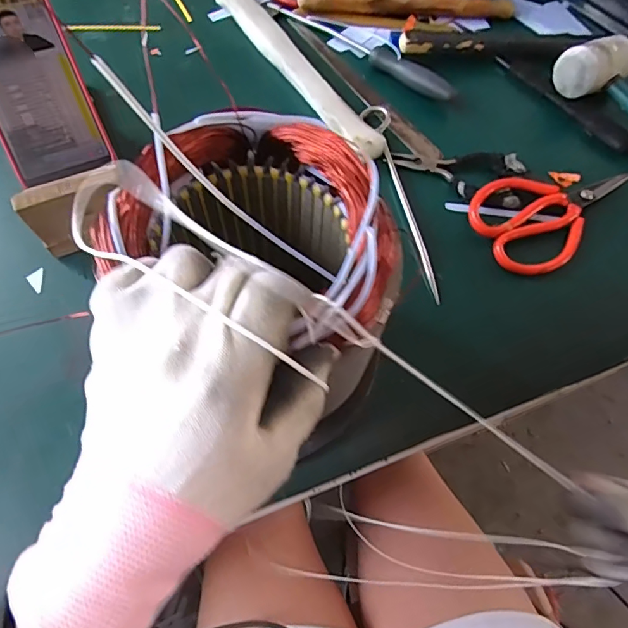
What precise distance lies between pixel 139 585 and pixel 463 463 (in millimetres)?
1001

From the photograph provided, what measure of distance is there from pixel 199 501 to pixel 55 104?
1.249 ft

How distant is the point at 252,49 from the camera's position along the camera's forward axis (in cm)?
51.2

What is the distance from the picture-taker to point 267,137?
0.842 ft

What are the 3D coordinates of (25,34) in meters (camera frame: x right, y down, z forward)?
(-0.237, -0.230, 0.381)

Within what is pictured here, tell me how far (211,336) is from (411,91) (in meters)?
0.436

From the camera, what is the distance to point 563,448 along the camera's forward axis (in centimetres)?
108.9

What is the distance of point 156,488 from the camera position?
15.9cm

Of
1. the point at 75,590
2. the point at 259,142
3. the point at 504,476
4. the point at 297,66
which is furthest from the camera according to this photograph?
the point at 504,476

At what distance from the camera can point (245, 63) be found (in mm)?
508

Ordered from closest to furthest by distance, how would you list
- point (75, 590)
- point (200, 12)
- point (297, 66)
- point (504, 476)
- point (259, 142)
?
point (75, 590) → point (259, 142) → point (297, 66) → point (200, 12) → point (504, 476)

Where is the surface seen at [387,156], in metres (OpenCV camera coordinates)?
(0.070, -0.151, 0.450)

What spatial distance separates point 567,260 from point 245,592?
0.447 metres

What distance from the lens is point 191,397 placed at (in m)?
0.161

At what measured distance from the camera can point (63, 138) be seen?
0.399 metres

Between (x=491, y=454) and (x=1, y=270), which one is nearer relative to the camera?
(x=1, y=270)

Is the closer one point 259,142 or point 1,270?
point 259,142

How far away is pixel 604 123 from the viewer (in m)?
0.475

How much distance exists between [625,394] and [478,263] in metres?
0.928

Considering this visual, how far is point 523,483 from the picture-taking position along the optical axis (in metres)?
1.028

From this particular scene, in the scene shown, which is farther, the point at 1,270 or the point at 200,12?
the point at 200,12

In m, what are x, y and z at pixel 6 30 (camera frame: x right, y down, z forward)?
(-0.252, -0.232, 0.378)

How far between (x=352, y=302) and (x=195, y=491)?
97 mm
